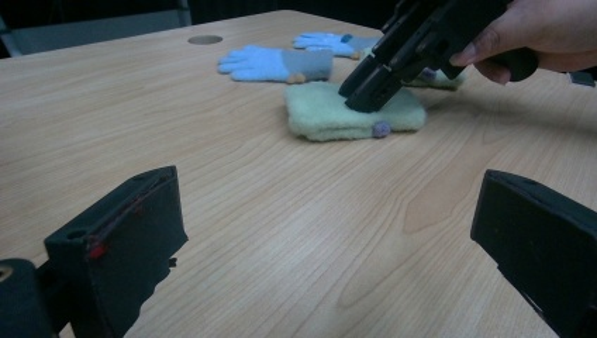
Question: Calculate the distance from the surface at (280, 183) to the pale green mitten at (317, 116). (Unit: meters) Reply in plain English.
Answer: ~0.062 meters

Question: Out of the pale green mitten at (317, 116) and the surface at (126, 309), which is closer in? Reply in plain English.
Answer: Closer: the surface at (126, 309)

Question: From the camera, how far is the surface at (432, 119)? (Unit: meters) Reply in plain English.
Answer: Somewhere near 0.273 meters.

Question: Do you think the surface at (340, 16) or the surface at (280, 183) is closer to the camera? Reply in plain English.
Answer: The surface at (280, 183), I think.

Question: Please estimate how far the surface at (432, 119) lies from the surface at (569, 189). (Unit: meters) Reply in plain English.
Answer: They're about 0.110 meters apart.

Question: How far into the scene is the surface at (166, 40), counting from the camera? (Unit: meters) Reply in plain English.
Answer: 0.445 meters, roughly.

Question: Camera distance of the surface at (569, 189)? (Unit: meters) Reply in plain English.
Answer: Its depth is about 0.201 meters.

Question: What's the depth of the surface at (386, 165) in this frame? (Unit: meters) Reply in plain English.
Answer: Somewhere near 0.215 meters.

